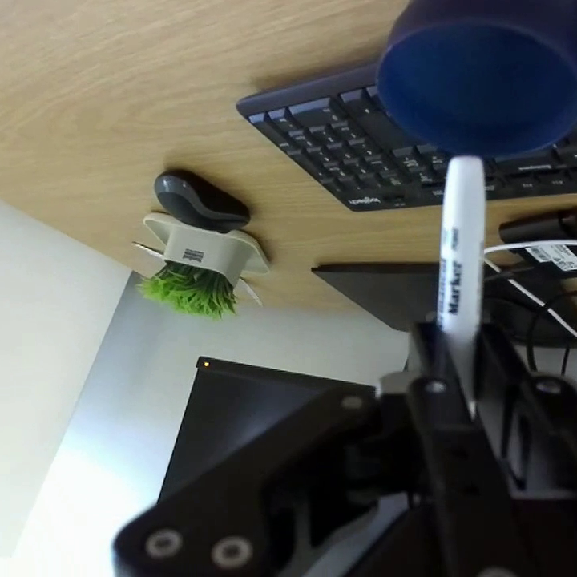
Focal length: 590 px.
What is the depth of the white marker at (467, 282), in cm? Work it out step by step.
True size ≈ 1.2 cm
Edge pixels: (439, 281), (483, 283)
Apparent size = √((483 - 439)² + (283 - 281)²) = 44 px
Depth = focal length × true size / apparent size = 590 × 1.2 / 44 = 16.1 cm
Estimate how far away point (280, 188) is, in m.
0.543
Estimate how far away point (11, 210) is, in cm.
91.5
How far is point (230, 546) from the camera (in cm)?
8.5
